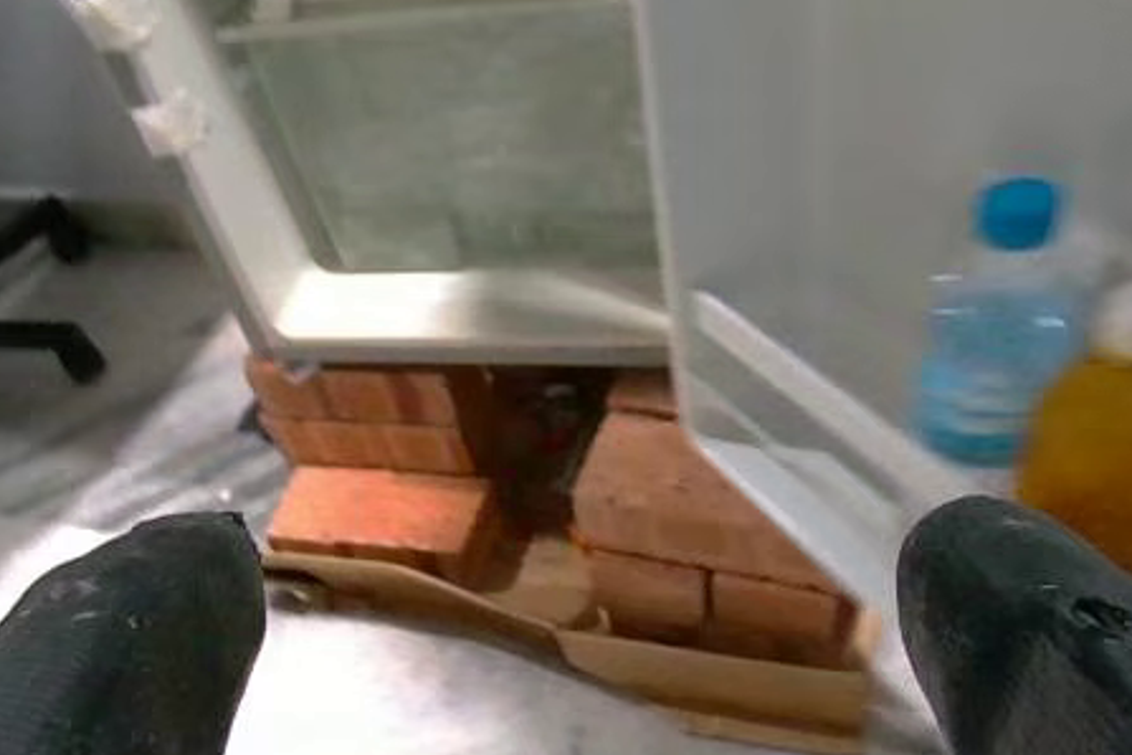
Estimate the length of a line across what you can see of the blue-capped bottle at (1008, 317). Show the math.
True size ~ 13.0 cm
Opposite edges: (981, 464), (1034, 178)
Size in pixels = sqrt((1034 - 981)**2 + (464 - 178)**2) = 291 px
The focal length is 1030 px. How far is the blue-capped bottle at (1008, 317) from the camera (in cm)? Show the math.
Depth = focal length * true size / size in pixels = 1030 * 13.0 / 291 = 46.0 cm
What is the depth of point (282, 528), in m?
1.001
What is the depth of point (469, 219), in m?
0.865
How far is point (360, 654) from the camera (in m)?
0.976
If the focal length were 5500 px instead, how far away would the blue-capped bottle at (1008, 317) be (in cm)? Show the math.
Depth = focal length * true size / size in pixels = 5500 * 13.0 / 291 = 245.7 cm
